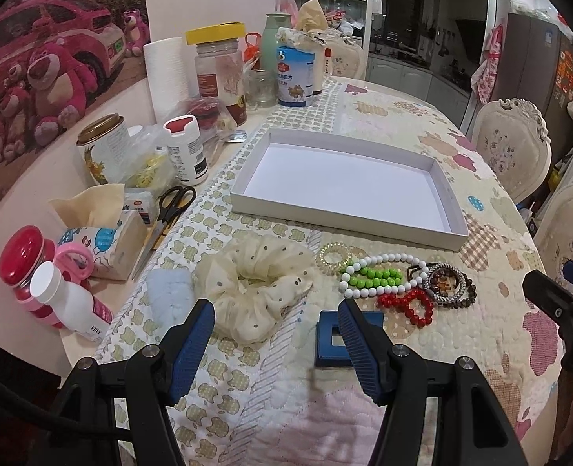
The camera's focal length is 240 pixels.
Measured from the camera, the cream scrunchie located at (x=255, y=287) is 9.6 inches away.
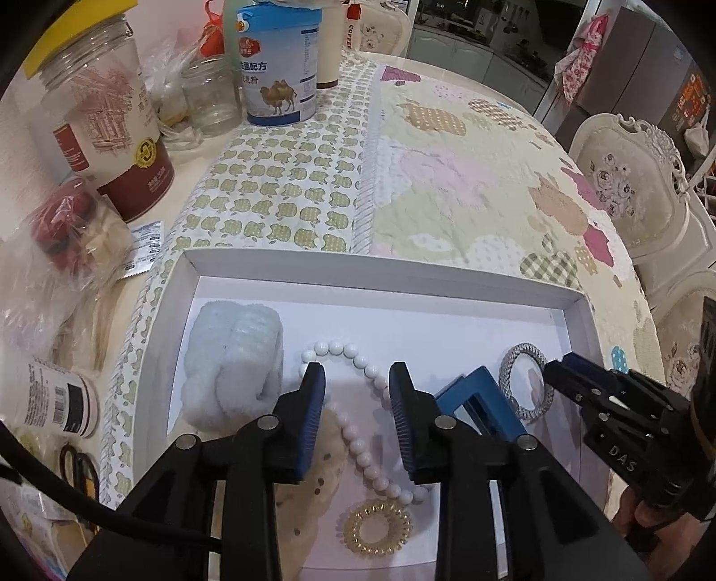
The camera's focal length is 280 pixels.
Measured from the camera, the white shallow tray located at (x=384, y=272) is 7.3 inches away.
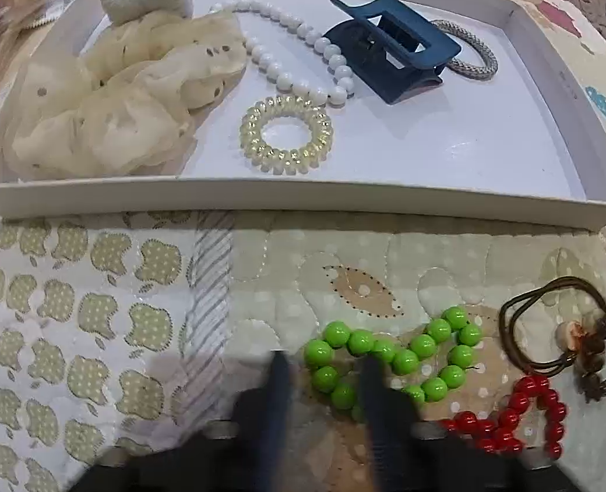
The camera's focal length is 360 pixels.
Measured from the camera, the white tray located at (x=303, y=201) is 5.3 inches away.
